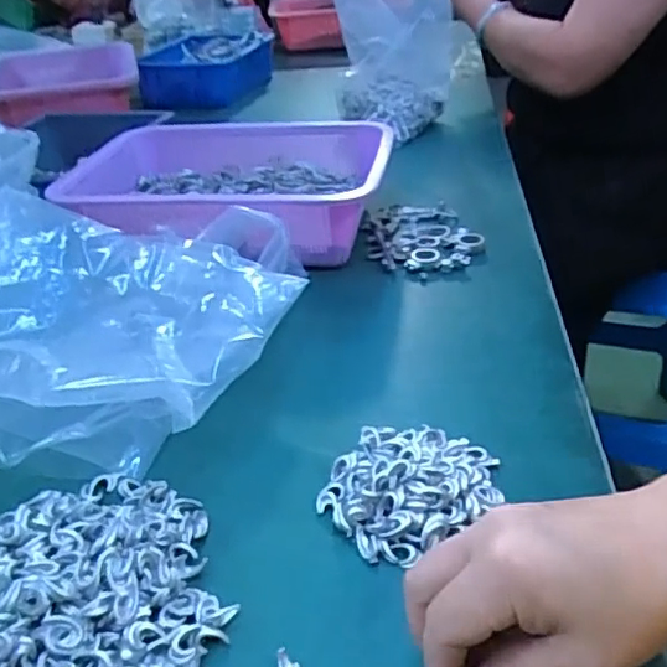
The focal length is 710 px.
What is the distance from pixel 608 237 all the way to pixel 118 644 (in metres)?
0.91

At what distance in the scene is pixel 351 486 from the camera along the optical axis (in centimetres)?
40.5

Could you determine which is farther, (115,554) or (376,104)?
(376,104)

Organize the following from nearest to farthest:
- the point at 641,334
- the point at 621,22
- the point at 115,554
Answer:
the point at 115,554, the point at 621,22, the point at 641,334

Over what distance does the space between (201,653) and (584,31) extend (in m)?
0.82

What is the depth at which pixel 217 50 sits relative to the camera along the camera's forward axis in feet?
4.18

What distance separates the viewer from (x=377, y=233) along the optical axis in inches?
27.50

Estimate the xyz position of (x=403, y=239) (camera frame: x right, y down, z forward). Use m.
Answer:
(0.067, -0.090, 0.684)

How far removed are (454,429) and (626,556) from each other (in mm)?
184

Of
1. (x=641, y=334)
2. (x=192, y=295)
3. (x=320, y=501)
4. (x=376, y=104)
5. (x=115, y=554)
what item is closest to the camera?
(x=115, y=554)

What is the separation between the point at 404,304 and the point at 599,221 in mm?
532

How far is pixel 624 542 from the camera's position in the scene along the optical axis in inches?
10.51

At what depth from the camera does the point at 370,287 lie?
2.030ft

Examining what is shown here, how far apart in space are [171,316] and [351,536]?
0.694 ft

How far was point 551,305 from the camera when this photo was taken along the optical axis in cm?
57.1

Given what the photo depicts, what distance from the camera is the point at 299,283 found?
51.7cm

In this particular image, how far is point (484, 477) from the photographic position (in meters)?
0.40

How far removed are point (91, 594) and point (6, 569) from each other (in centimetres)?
4.5

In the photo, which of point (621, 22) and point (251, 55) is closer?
point (621, 22)

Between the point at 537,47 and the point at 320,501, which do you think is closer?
the point at 320,501

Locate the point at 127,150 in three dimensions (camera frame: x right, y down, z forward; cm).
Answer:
(-22.3, -19.8, 76.8)

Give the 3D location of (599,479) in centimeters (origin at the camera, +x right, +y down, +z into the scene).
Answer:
(15.5, 8.5, 41.3)

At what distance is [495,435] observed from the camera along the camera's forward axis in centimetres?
44.0
